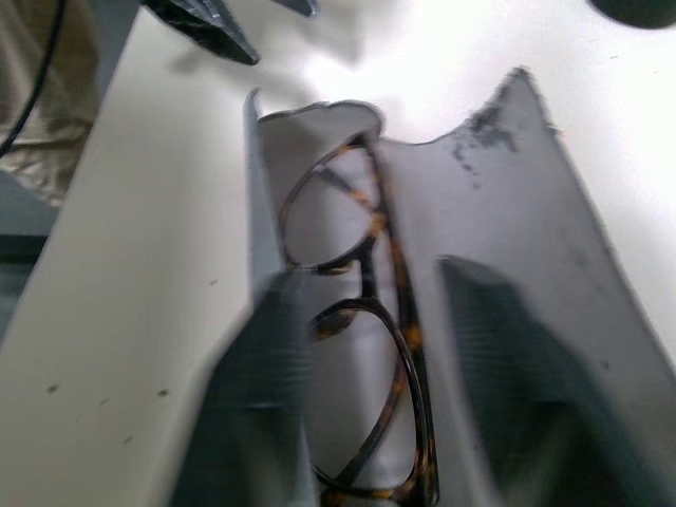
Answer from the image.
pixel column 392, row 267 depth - 166 millimetres
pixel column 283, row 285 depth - 84 millimetres
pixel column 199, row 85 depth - 214 millimetres
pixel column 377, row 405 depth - 140 millimetres
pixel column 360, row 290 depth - 161 millimetres
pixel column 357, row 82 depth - 216 millimetres
